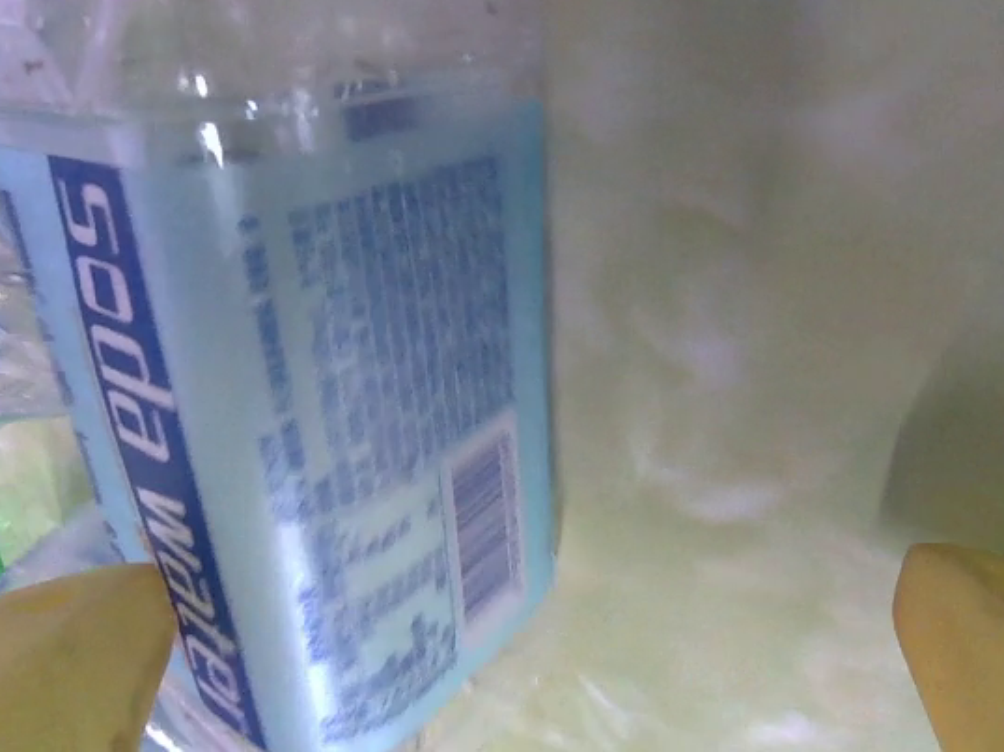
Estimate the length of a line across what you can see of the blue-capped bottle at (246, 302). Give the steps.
True size: about 6.8 cm
Edges: (38, 307), (546, 295)
Size in the image = sqrt((546 - 38)^2 + (307 - 295)^2) = 508 px
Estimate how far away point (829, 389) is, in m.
0.10
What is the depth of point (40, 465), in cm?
24.6
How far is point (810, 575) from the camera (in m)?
0.11
